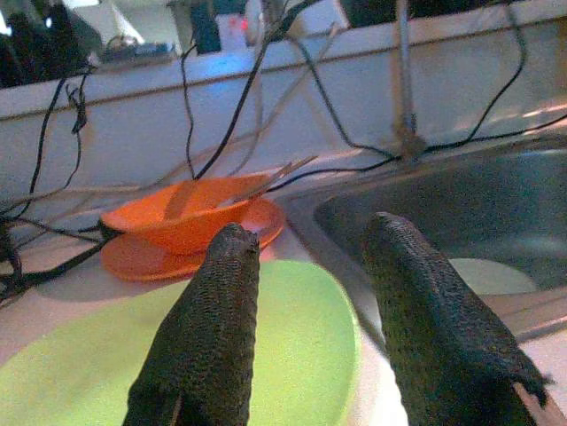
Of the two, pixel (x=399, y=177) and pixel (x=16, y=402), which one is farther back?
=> pixel (x=399, y=177)
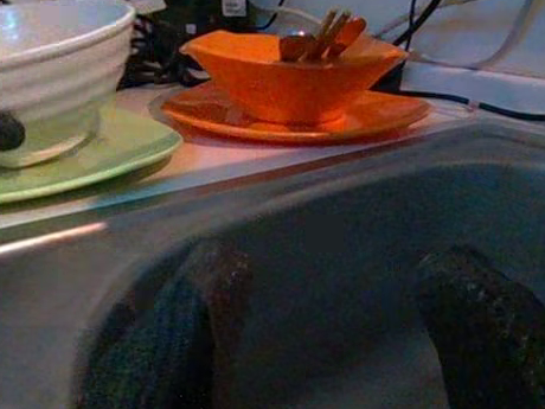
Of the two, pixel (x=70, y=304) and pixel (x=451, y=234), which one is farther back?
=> pixel (x=451, y=234)
